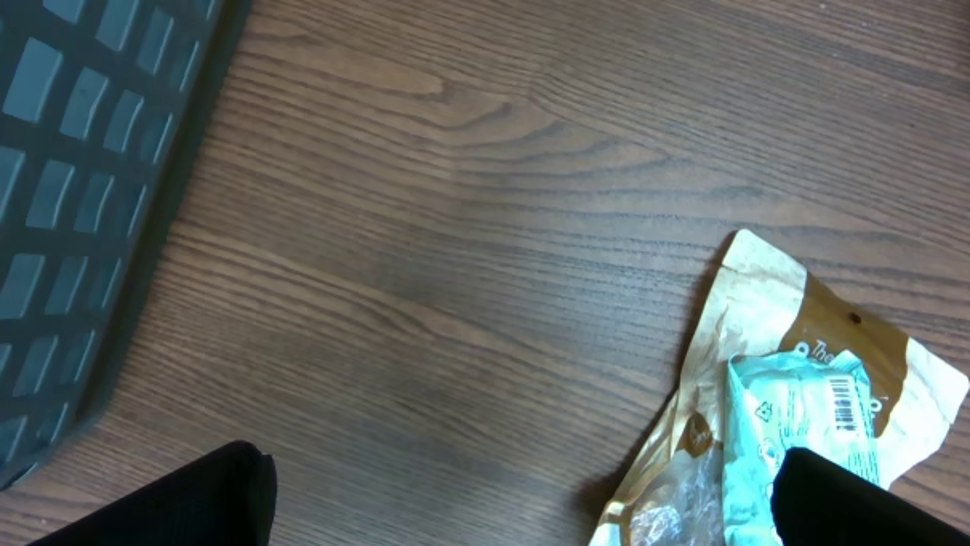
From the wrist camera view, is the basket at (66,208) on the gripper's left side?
Yes.
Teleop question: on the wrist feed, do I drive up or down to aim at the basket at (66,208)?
up
